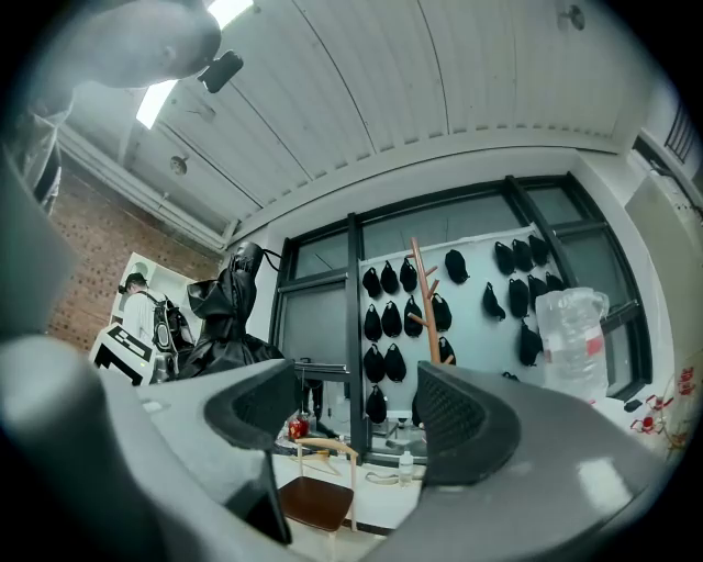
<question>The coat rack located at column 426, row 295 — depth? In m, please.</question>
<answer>0.62</answer>
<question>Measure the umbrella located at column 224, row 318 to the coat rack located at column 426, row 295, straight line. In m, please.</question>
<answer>0.63</answer>
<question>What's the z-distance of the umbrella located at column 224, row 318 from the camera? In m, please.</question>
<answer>0.17</answer>
